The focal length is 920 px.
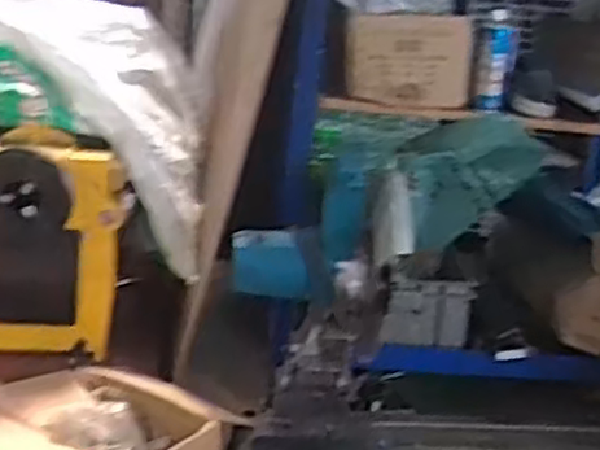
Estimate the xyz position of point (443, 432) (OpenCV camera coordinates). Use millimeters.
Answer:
(273, 392, 1767)

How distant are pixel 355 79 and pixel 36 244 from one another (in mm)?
615

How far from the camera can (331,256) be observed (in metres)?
1.442

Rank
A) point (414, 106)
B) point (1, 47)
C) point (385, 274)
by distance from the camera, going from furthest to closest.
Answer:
point (1, 47), point (414, 106), point (385, 274)

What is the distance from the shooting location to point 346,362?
162.7cm

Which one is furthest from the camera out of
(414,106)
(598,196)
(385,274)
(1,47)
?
(598,196)

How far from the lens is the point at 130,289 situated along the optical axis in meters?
2.030

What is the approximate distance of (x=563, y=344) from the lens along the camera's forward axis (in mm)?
1862

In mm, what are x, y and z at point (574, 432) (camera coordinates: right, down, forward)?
(527, 397, 1779)

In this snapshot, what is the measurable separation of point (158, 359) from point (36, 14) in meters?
0.769

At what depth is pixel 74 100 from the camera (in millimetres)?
1758

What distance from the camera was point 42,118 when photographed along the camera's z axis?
171.3 centimetres

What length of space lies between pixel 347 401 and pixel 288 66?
60.9 cm

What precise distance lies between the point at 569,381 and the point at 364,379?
44.4 cm

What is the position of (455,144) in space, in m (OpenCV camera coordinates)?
(0.290, -0.150, 1.708)

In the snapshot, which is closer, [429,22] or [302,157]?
[429,22]

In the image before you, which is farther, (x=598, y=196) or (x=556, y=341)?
(x=598, y=196)

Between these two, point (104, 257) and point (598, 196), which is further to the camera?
point (598, 196)

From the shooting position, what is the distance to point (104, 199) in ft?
5.392

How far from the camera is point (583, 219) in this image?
2318mm

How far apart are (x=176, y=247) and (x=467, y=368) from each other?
0.606 meters

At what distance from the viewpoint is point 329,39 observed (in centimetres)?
159.4

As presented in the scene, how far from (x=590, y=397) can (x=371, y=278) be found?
2.258ft
